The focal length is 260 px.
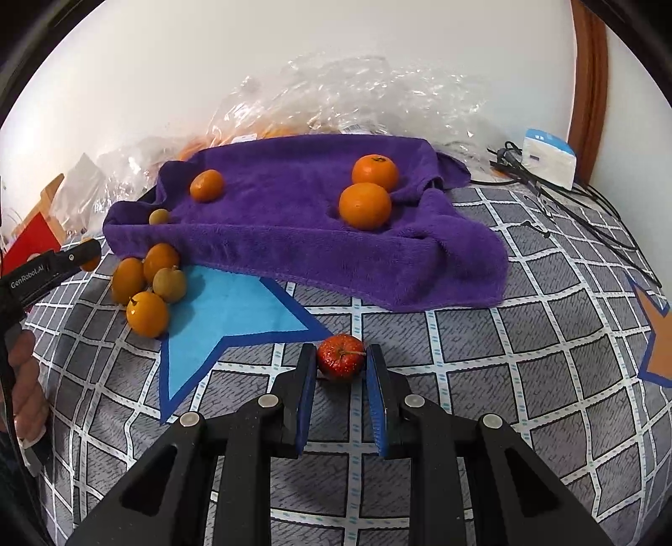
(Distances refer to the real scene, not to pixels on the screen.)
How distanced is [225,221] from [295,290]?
11.6 centimetres

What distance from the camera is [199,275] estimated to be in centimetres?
18.2

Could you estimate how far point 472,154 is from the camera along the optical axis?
298 millimetres

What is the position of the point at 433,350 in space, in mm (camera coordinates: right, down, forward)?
(49, 34, 127)

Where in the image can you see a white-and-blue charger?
(548, 158)

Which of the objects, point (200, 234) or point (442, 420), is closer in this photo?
point (442, 420)

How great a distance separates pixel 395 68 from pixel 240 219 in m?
0.363

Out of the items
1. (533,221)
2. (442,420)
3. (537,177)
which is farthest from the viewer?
(537,177)

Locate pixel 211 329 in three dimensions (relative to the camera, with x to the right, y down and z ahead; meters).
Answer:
(-0.082, 0.028, 0.148)

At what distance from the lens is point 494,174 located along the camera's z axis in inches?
10.69

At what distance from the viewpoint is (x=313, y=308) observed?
0.153 metres

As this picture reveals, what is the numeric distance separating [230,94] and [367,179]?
1.077 ft

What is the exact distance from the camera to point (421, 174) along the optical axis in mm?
202

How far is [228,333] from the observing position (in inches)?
5.75

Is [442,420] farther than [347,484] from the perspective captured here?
No

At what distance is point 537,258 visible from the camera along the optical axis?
159 mm

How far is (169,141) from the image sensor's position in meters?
0.343

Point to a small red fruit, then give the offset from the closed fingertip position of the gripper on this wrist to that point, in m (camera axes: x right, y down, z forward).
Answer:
(340, 356), offset (-0.001, -0.006, -0.021)

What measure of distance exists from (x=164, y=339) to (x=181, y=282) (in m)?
0.043
